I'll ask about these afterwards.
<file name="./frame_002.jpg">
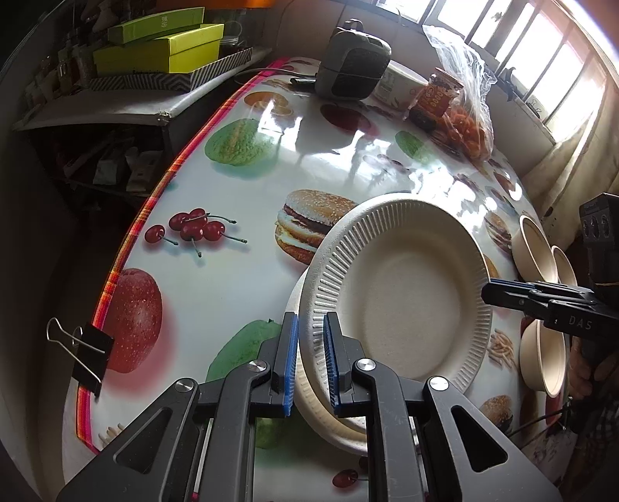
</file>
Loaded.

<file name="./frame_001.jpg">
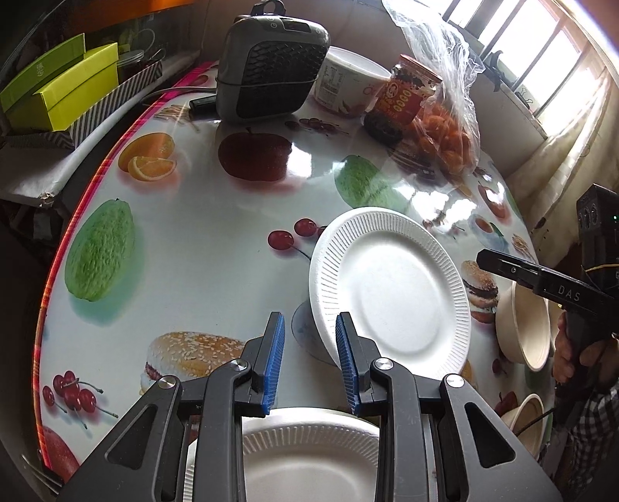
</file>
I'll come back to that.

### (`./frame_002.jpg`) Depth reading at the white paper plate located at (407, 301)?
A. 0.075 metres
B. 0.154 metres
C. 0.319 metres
B.

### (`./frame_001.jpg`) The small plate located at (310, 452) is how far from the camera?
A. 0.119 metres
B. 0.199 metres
A.

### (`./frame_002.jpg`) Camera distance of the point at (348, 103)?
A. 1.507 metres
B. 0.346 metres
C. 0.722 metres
B.

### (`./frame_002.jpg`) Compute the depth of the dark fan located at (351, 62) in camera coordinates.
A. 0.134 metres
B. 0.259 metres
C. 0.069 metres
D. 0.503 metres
B.

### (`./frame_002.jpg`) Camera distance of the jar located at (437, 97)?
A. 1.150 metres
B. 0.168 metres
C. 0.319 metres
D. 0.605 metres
C.

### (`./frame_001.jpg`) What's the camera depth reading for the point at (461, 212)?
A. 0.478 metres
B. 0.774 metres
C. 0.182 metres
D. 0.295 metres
D.

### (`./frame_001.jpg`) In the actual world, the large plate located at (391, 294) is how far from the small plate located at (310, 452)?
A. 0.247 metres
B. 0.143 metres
B.

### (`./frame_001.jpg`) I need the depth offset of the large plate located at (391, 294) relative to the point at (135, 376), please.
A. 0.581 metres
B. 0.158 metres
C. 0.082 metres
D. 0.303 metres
C.

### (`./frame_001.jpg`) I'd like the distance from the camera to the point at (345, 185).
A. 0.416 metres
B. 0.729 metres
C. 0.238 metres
C.

